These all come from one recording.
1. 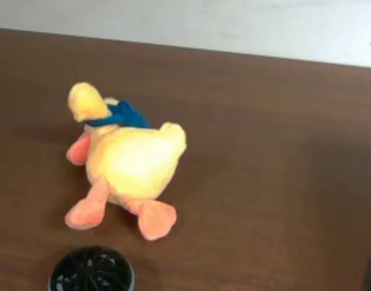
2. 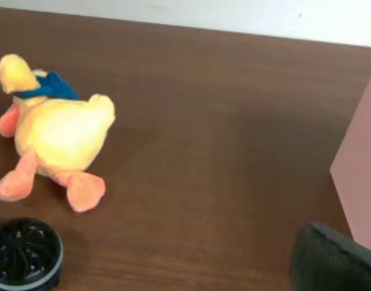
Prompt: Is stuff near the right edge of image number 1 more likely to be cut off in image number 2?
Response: no

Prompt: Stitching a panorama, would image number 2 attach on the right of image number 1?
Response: yes

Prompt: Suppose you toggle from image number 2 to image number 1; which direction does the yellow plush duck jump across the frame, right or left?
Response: right

